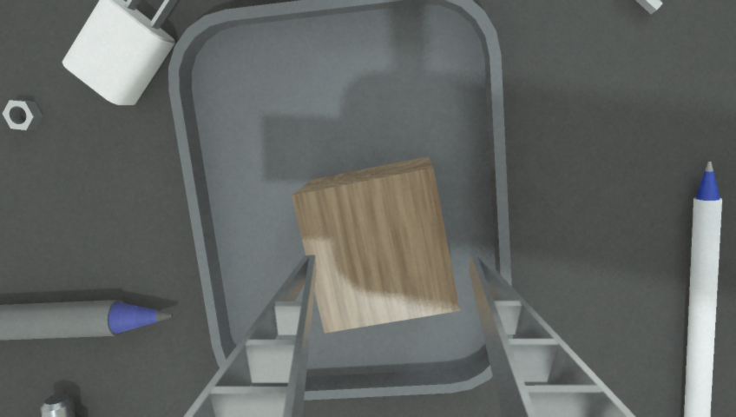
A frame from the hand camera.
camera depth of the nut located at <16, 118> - 9.4 inches
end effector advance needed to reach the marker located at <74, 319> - 2.0 inches
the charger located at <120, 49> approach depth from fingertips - 3.5 inches
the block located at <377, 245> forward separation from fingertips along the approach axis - 1.2 inches
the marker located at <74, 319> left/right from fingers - Left by 5.8 inches
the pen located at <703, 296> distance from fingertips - 6.1 inches
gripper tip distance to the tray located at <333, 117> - 3.6 inches
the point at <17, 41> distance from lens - 9.2 inches
